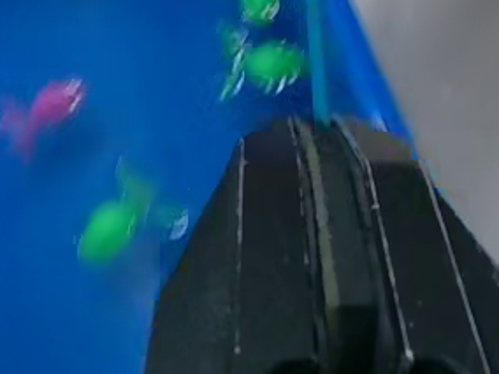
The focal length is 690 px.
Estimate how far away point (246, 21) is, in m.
0.288
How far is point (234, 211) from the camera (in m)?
0.068
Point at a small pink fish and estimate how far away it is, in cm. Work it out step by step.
Location: (60, 99)
Endpoints: (10, 136), (64, 80)
Size in pixels = sqrt((64 - 10)^2 + (136 - 80)^2) = 78 px
Real size ≈ 3.1 cm
Distance from the camera = focal length * real size / size in pixels = 690 * 3.1 / 78 = 27.4 cm
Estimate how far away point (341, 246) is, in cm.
6.4
